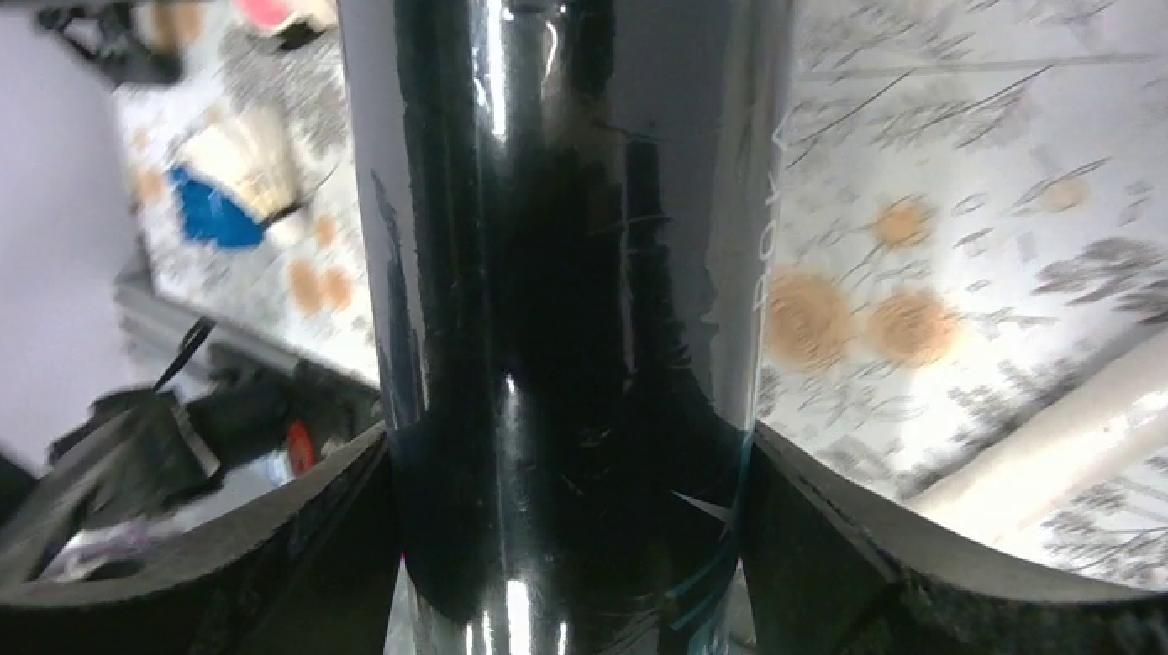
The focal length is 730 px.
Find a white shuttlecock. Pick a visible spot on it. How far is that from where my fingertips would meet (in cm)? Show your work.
Where the fingertips would meet: pixel (570, 427), depth ≈ 14.9 cm
White shuttlecock: pixel (234, 153), depth ≈ 45.0 cm
Ahead = object depth - fingertip depth = 45.0 - 14.9 = 30.1 cm
Right of the fingertips ≈ -21.1 cm
Down from the fingertips ≈ -13.3 cm
Straight-line distance = √(ahead² + right² + down²) = √(30.1² + (-21.1)² + (-13.3)²) = 39.1 cm
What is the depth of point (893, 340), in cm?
26.5
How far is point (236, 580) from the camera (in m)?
0.070
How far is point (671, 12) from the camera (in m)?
0.075
